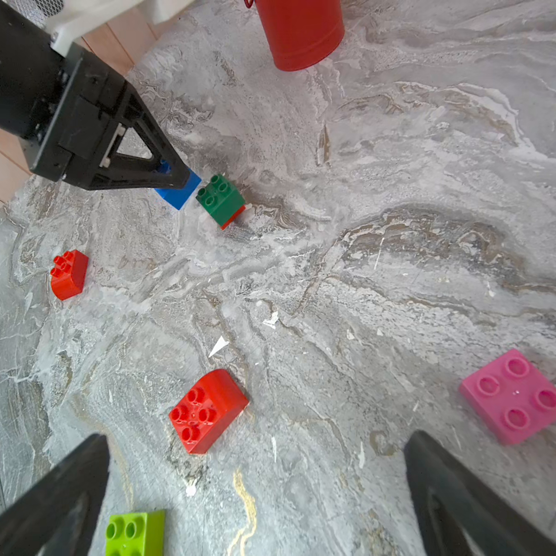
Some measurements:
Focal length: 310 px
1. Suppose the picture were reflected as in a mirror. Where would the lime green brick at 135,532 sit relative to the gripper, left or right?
Right.
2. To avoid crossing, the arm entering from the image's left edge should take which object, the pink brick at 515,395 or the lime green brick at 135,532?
The lime green brick.
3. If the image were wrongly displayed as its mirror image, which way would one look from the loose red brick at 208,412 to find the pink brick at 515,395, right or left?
Left.
